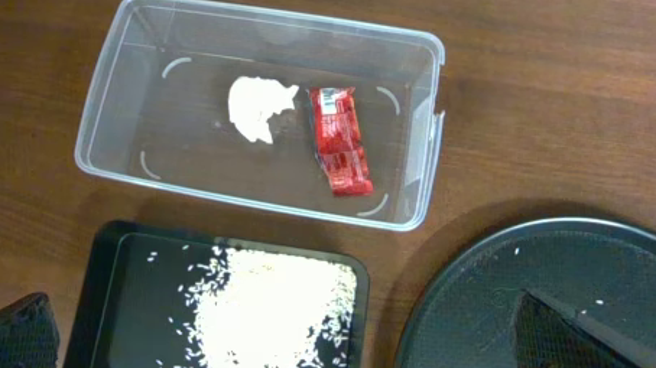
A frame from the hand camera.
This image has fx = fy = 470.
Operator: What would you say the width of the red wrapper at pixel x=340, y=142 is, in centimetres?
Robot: 4.6 centimetres
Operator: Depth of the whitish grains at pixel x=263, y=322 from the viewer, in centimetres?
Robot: 46.5 centimetres
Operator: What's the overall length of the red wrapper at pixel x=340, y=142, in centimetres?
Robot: 11.8 centimetres
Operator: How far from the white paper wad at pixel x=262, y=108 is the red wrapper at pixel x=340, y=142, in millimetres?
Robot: 90 millimetres
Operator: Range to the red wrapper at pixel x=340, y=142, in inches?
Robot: 19.7 inches
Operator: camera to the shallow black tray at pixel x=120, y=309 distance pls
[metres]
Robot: 0.478 metres
